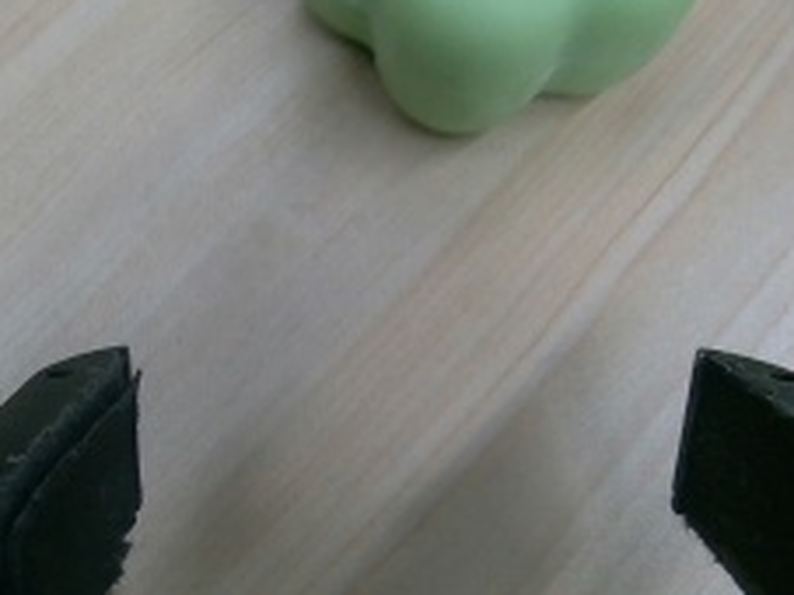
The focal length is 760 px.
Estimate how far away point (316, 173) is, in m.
0.14
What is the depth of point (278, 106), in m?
0.14
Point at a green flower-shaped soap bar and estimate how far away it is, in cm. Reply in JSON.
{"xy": [498, 15], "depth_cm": 10.5}
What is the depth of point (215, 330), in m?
0.13
